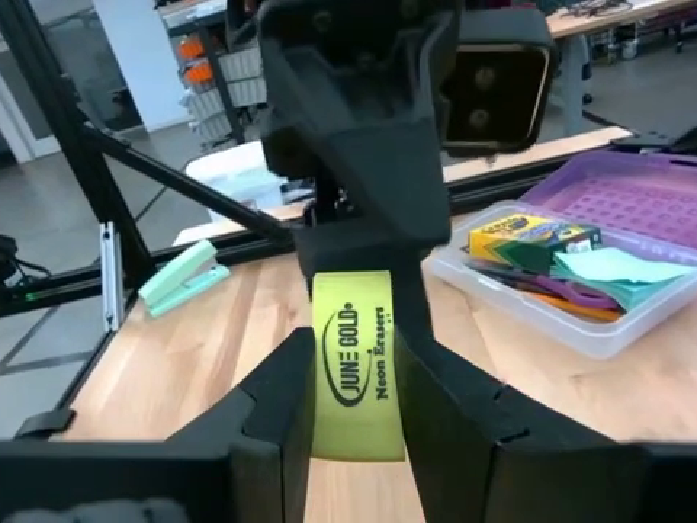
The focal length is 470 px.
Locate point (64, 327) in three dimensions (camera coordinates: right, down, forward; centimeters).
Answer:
(-151.0, 35.2, 235.8)

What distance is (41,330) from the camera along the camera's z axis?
238.4cm

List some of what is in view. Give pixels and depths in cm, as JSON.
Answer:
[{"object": "crayon box", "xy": [532, 234], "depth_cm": 46.0}, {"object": "little yellow eraser", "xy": [350, 365], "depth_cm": 10.5}]

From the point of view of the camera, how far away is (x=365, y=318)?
110mm

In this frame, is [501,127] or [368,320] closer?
[368,320]

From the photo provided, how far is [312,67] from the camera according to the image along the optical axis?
129mm

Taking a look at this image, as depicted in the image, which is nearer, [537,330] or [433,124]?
[433,124]

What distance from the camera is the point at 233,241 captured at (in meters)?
0.678

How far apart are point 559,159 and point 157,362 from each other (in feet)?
1.897

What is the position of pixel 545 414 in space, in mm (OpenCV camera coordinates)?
(27, 21, 68)

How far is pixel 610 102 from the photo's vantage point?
3.332m

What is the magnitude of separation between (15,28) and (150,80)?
5.122 meters

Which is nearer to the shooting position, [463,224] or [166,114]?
[463,224]

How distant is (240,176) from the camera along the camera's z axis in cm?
213.5

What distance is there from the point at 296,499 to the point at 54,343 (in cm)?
264.4

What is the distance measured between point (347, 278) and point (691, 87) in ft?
12.915

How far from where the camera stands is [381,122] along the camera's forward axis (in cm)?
12.0

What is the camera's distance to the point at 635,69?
12.718 feet
